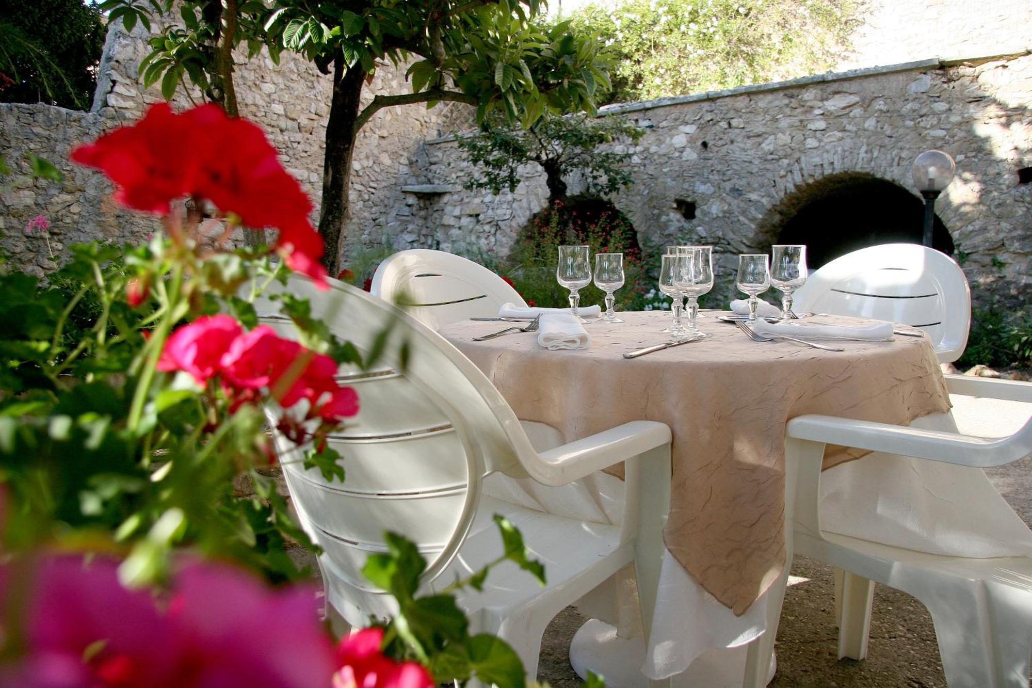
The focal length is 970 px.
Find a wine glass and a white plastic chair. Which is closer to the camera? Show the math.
Wine glass: at (694, 279), depth: about 168.2 cm
White plastic chair: at (446, 476), depth: about 112.7 cm
Comparison: 112.7 < 168.2
Closer: white plastic chair
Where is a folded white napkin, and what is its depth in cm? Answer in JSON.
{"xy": [824, 331], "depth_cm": 157.6}
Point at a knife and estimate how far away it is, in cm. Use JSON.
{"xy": [659, 347], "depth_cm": 148.6}
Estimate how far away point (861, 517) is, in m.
1.41
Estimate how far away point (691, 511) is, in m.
1.33
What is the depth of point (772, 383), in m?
1.34
